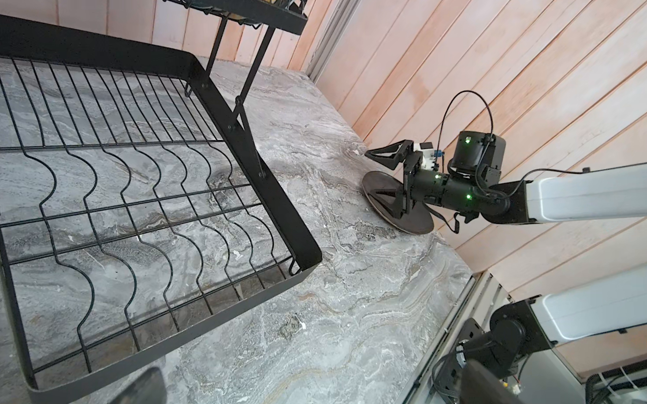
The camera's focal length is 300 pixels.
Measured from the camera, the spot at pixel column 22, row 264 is 0.262 m away.
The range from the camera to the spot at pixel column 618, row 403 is 0.634 m.
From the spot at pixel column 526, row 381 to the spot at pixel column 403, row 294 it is 0.289 m.
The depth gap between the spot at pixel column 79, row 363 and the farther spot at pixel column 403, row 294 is 0.287 m.
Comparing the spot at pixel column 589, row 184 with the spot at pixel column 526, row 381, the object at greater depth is the spot at pixel column 526, row 381.
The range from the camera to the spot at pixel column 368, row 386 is 0.382 m.
